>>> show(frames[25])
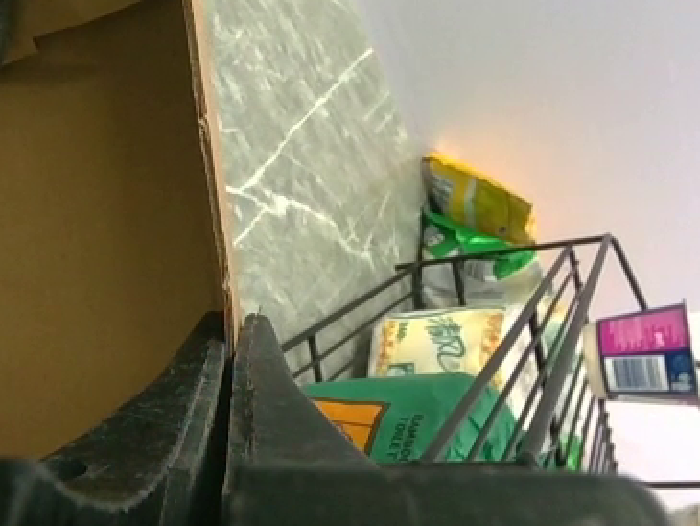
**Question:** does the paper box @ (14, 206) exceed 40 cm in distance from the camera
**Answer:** nope

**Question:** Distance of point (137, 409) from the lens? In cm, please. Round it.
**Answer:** approximately 9 cm

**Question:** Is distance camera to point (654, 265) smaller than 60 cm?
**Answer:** nope

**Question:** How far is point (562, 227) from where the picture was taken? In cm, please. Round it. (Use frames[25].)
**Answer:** approximately 80 cm

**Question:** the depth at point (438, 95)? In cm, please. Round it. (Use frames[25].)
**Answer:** approximately 72 cm

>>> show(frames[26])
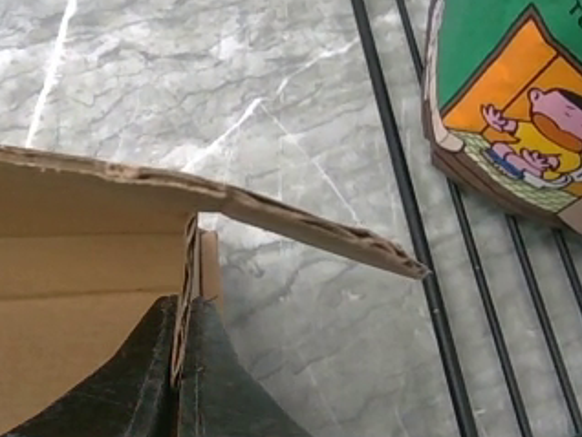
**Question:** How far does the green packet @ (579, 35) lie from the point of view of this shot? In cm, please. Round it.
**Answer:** approximately 18 cm

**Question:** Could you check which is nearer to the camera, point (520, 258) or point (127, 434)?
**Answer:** point (127, 434)

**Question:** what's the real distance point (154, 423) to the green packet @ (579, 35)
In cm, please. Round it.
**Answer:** approximately 14 cm

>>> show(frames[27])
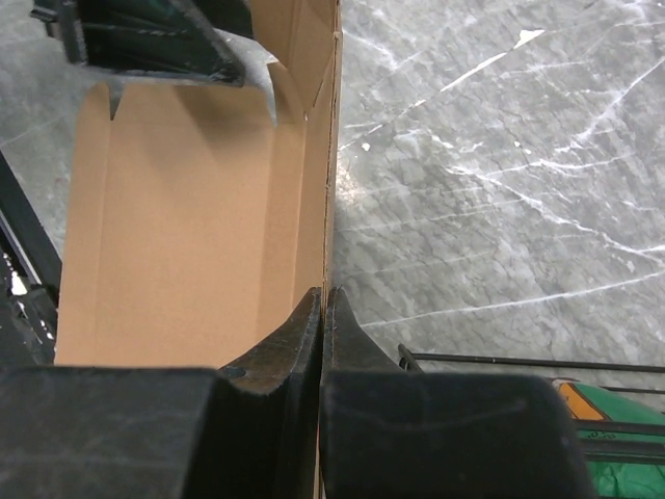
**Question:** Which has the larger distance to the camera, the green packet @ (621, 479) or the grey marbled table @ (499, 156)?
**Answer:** the grey marbled table

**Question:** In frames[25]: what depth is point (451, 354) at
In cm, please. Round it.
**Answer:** approximately 49 cm

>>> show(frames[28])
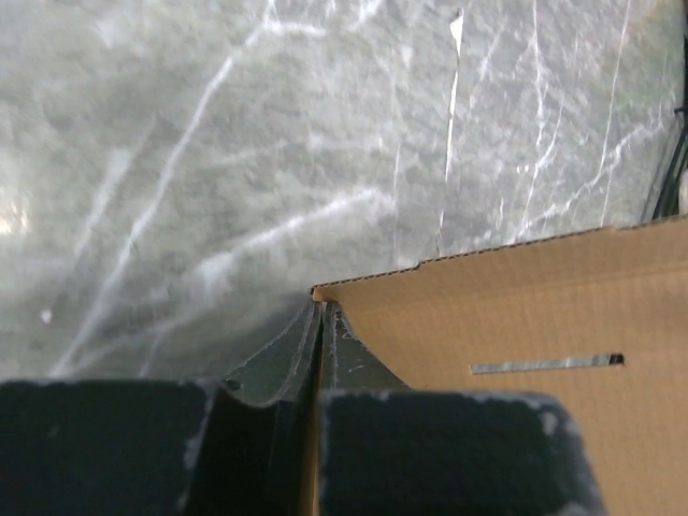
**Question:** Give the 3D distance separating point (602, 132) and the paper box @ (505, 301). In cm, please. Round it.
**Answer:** approximately 29 cm

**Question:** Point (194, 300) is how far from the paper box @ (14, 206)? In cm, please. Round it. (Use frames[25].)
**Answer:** approximately 6 cm

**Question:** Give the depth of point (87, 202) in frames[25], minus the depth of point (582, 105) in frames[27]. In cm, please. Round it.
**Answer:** -16 cm

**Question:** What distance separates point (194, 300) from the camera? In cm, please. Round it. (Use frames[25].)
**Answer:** approximately 15 cm

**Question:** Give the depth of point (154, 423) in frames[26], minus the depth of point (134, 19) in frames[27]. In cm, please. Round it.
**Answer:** -12 cm

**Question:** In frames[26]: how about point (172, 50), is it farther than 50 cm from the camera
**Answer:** nope

